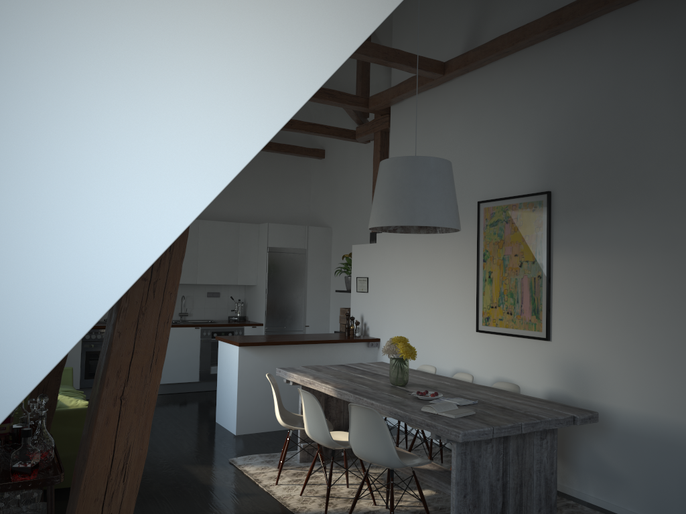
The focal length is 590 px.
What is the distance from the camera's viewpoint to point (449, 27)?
19.3 ft

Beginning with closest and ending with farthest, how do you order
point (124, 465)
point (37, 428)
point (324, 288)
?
point (124, 465), point (37, 428), point (324, 288)

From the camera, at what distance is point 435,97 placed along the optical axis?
604 centimetres

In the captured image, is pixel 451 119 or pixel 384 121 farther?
pixel 384 121

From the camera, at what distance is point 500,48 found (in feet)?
16.1

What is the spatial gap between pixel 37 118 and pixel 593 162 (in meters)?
4.14

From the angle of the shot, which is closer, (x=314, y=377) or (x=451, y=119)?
(x=314, y=377)

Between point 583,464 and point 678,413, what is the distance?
0.87 meters

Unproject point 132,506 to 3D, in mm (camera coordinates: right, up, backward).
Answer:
(-575, -683, -1621)

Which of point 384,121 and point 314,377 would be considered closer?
point 314,377

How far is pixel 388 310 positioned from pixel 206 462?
2558 millimetres

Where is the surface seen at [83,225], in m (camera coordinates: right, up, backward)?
(-0.47, 0.06, -1.07)

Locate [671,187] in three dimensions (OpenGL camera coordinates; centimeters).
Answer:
(214, 45, -387)

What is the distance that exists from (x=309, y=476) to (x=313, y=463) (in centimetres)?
10

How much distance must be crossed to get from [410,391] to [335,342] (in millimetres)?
2232

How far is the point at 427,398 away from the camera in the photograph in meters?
3.91

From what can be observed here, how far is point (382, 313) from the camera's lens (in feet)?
21.9

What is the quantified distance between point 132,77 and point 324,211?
8225mm

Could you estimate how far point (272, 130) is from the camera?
1262mm

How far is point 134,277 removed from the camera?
1.11 m

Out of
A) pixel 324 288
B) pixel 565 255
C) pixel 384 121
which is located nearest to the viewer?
pixel 565 255

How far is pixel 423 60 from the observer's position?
17.7 ft

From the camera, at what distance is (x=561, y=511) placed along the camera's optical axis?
4.09 metres
